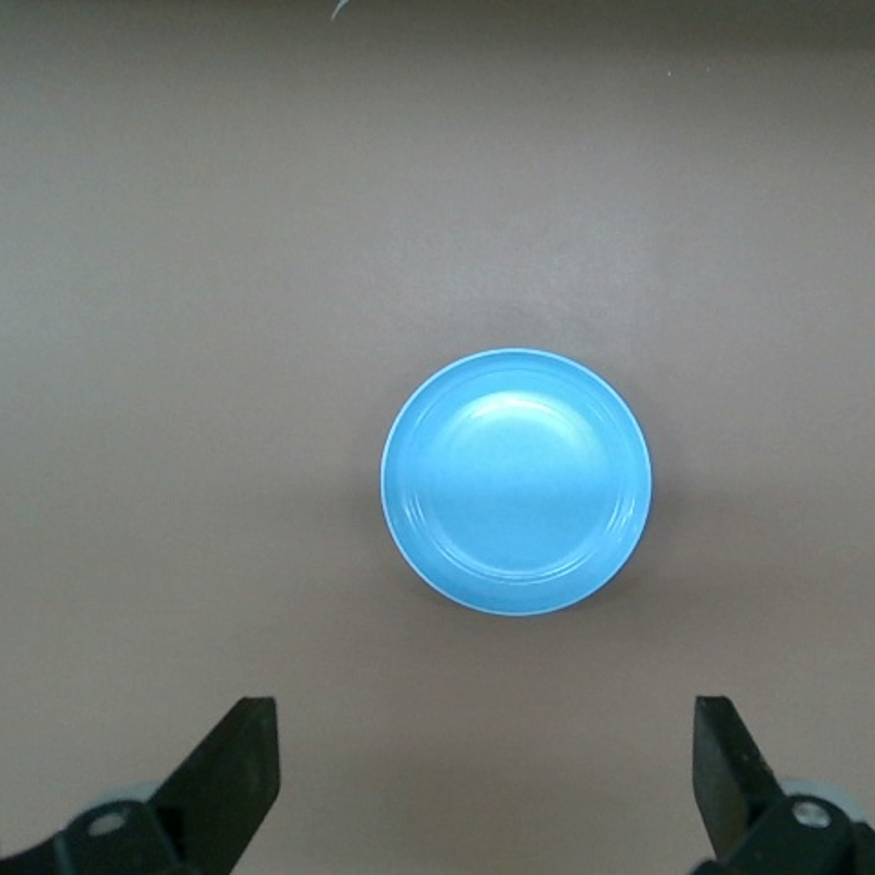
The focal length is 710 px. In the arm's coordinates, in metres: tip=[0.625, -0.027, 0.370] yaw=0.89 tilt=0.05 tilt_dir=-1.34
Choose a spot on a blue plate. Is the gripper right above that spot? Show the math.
Blue plate: at (516, 473)
Where the gripper would land: (534, 466)
Offset right in the picture: about -0.013 m
Offset up in the picture: about -0.004 m
Picture right, in the arm's axes = (cos(yaw), sin(yaw)) = (cos(0.89), sin(0.89)) = (0.629, 0.777)
Picture up, in the arm's axes = (-sin(yaw), cos(yaw)) = (-0.777, 0.629)
Move = offset right * picture right + offset up * picture up = -0.013 * (0.629, 0.777) + (-0.004) * (-0.777, 0.629) = (-0.005, -0.013) m
Target = tip + move = (0.625, -0.027) + (-0.005, -0.013) = (0.620, -0.040) m
Length of the move = sqrt((-0.005)^2 + (-0.013)^2) = 0.014 m
Lined up (within 0.02 m)? 0.014 < 0.02, so yes
